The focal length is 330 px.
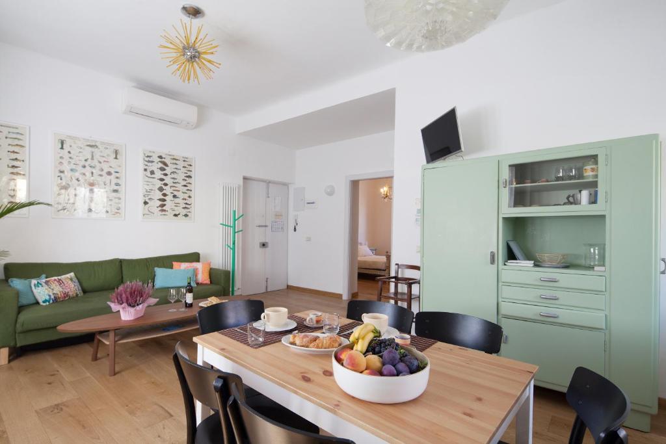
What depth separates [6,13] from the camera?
2891mm

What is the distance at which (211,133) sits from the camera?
5137mm

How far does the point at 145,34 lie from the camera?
3.15 metres

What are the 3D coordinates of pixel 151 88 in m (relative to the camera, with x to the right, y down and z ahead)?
(-2.43, -1.79, 4.38)

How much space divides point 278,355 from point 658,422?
258 cm

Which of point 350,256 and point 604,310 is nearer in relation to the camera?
point 604,310

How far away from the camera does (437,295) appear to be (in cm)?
287

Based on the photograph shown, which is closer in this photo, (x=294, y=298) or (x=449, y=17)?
(x=449, y=17)

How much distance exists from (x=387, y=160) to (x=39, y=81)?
443 centimetres

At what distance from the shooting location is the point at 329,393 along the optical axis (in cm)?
100

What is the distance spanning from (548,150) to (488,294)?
1.16 metres

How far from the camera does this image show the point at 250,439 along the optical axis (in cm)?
88

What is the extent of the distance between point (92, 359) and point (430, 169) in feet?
11.4

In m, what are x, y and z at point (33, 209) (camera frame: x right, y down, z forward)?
(-3.23, -0.13, 3.54)

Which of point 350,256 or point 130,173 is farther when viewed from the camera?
point 350,256

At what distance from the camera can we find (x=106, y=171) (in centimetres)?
404

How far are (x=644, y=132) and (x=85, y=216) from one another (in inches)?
212

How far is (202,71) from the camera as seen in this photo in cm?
343

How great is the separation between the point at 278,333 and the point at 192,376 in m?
0.49

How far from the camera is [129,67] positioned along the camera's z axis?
151 inches

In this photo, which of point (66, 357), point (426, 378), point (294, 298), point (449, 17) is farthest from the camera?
point (294, 298)

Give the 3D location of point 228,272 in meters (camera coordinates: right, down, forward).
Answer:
(-1.44, 0.70, 4.51)

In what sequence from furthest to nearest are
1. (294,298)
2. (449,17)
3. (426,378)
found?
(294,298), (449,17), (426,378)
